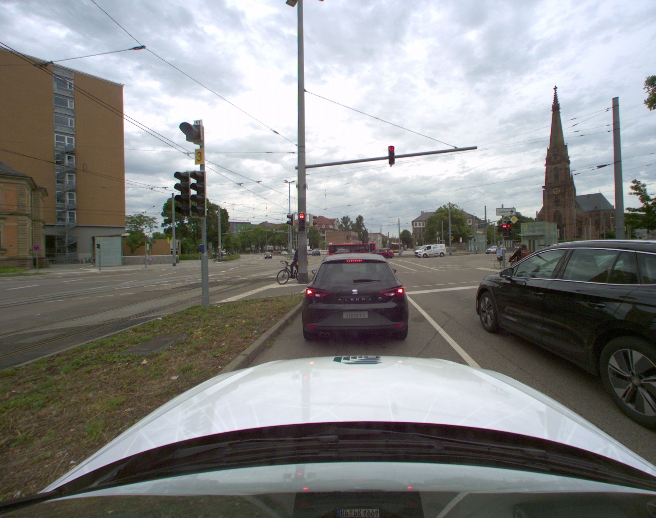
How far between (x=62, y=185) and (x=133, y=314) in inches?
2780

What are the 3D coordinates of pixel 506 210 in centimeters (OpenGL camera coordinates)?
(1236, 330, -1858)

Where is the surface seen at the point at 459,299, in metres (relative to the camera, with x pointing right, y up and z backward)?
(3.99, -1.18, -8.36)

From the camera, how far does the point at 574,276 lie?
3.25m

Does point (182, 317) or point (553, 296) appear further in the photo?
point (182, 317)

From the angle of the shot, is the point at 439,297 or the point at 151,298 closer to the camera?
the point at 439,297

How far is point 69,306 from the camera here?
9977 millimetres

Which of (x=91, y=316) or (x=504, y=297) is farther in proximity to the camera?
(x=91, y=316)

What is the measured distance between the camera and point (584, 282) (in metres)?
2.95

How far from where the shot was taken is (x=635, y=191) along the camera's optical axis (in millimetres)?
18663

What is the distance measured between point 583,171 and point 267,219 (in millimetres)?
29701

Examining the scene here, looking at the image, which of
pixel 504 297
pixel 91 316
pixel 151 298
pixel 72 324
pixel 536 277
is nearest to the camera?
pixel 536 277

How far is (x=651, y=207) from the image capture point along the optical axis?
17577 millimetres

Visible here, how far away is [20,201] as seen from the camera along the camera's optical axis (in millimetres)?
36569

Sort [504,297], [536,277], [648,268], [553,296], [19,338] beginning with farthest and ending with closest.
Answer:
[19,338]
[504,297]
[536,277]
[553,296]
[648,268]

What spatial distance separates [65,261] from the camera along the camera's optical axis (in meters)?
59.1

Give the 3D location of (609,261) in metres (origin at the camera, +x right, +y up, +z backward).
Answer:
(2.98, -0.02, -2.78)

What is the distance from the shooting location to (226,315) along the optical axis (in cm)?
673

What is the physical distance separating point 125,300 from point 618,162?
25.9 meters

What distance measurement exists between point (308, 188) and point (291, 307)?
7737 millimetres

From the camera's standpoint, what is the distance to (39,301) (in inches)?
456

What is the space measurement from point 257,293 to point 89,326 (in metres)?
4.81

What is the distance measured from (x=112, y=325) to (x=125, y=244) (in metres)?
70.3
